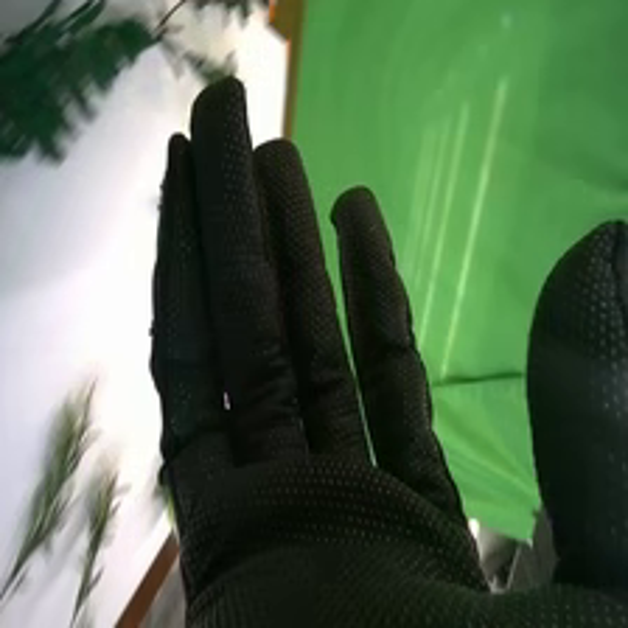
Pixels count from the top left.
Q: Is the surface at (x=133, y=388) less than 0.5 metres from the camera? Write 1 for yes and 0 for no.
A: 1
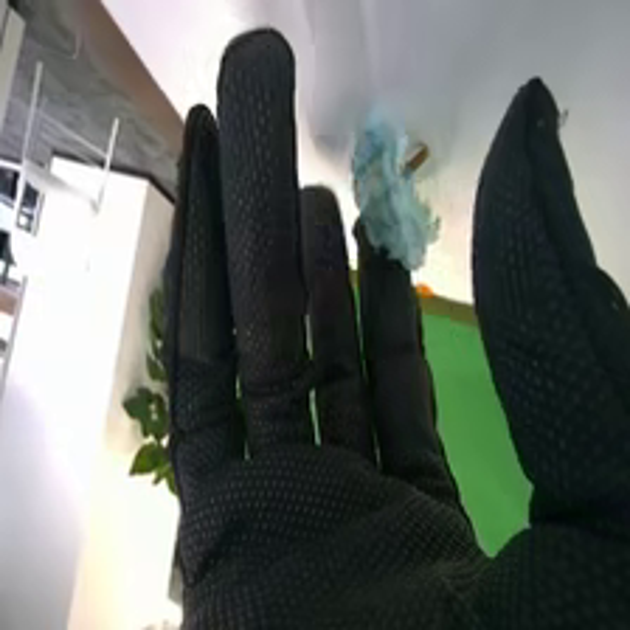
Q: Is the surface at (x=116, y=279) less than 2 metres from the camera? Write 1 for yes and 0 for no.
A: 0
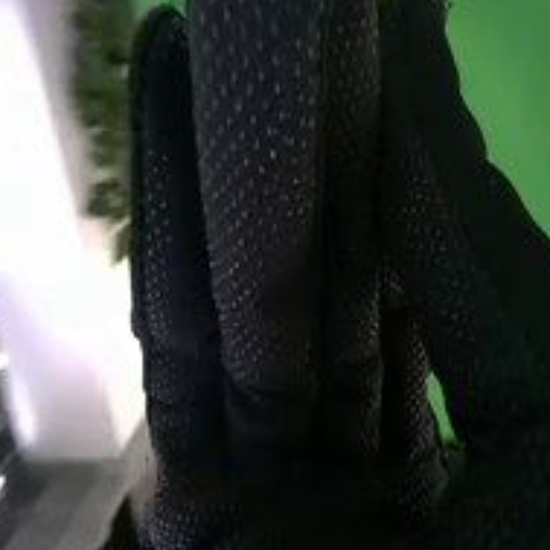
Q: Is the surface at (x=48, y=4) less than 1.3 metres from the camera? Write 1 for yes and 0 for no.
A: 0
